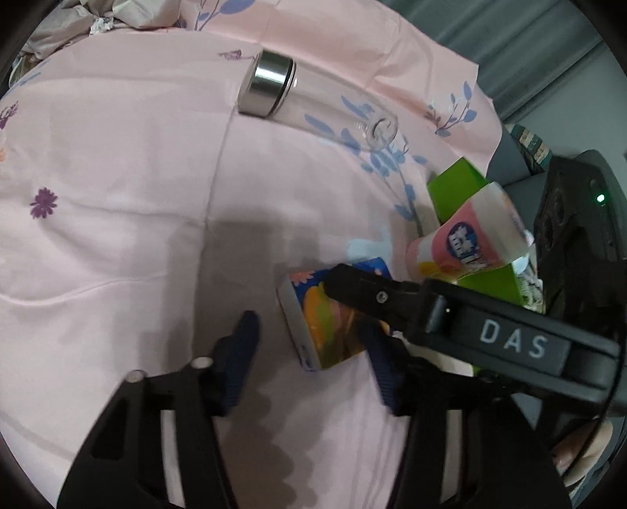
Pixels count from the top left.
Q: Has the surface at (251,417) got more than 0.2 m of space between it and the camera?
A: No.
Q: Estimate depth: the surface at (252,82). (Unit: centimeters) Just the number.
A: 15.1
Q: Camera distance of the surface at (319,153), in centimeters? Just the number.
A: 21.4
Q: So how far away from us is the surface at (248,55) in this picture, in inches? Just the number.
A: 9.6
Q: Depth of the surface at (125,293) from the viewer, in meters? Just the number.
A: 0.095
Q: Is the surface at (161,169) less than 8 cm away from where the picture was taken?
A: No.
